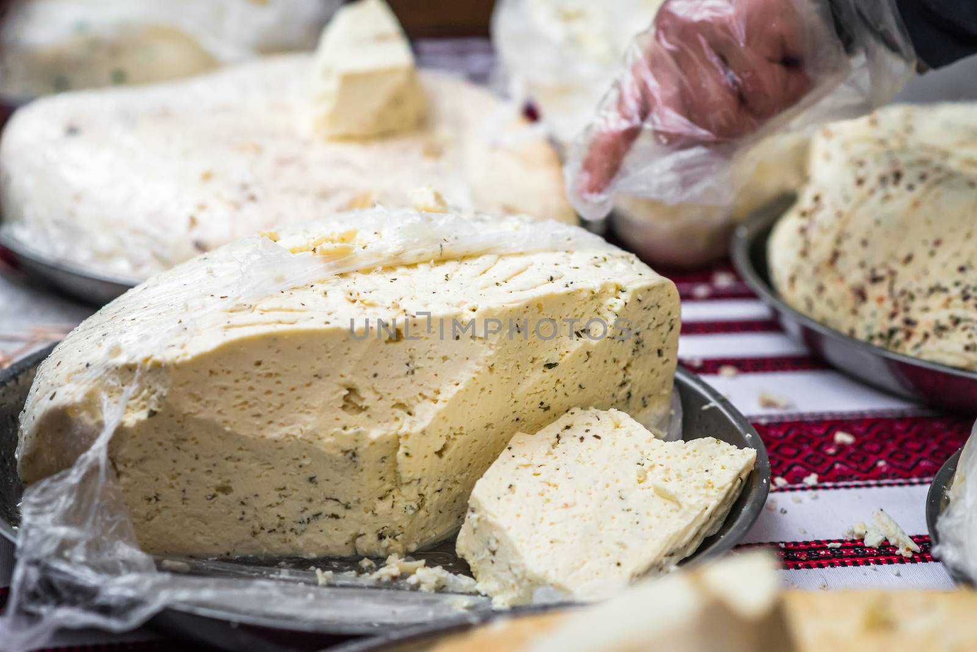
1. How long is the spice-speckled cheese at 341,395 at its longest point (centimeters)? Number only.
25.0
2. Where along the depth axis is the spice-speckled cheese at 341,395, counting from the camera (centimeters)? Number only.
49.1
